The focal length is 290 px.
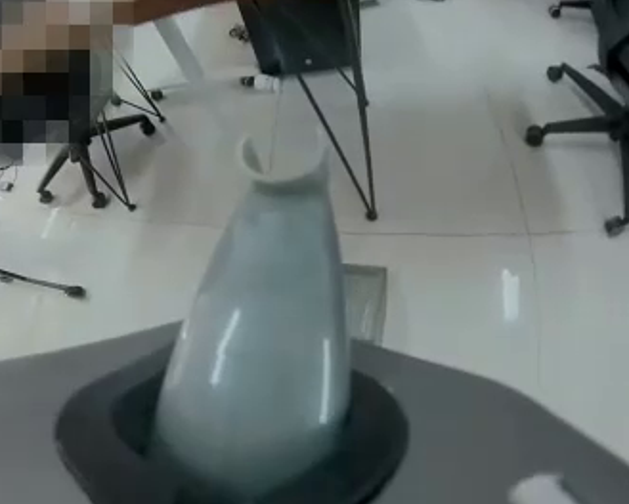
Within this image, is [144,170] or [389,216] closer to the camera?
[389,216]

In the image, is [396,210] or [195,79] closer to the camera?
[396,210]

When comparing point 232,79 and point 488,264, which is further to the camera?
point 232,79

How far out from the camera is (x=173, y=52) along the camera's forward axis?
84.1 cm

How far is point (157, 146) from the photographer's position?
1.012 m

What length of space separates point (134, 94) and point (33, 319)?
1172 mm

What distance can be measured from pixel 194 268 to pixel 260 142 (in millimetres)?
502

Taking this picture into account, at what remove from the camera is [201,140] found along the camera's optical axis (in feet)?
3.286

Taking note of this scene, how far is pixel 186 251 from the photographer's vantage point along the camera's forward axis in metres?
0.890

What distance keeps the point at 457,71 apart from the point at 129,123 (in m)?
1.404

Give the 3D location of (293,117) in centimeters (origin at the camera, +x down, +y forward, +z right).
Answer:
(-49.7, 99.6, -6.5)

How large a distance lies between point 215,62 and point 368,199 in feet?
3.263

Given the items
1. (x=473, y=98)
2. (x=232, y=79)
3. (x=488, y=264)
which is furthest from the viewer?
(x=232, y=79)

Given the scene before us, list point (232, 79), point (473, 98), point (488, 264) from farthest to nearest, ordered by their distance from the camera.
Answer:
point (232, 79) > point (473, 98) > point (488, 264)

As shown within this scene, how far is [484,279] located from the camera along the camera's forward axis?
0.808m

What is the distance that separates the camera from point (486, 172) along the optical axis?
882 mm

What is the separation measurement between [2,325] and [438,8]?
100.69 inches

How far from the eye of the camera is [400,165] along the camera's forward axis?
2.991 ft

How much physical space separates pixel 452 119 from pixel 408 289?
60.9 centimetres

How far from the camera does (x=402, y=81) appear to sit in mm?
996

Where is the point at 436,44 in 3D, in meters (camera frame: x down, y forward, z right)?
(-0.844, 1.035, 0.581)

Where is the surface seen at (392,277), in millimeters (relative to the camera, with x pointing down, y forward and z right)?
(74, 830, 215)

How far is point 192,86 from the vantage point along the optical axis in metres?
1.086
